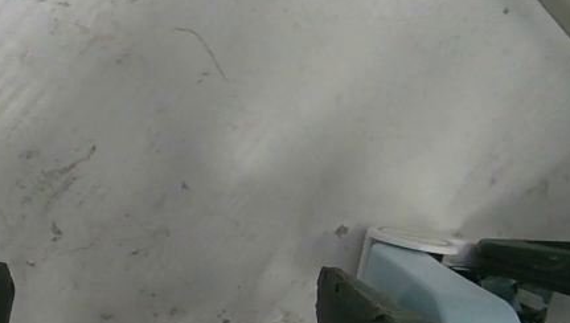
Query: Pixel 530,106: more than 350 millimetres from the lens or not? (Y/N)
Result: N
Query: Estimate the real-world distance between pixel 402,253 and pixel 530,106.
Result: About 65 millimetres
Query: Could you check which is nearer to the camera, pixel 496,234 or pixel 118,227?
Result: Pixel 118,227
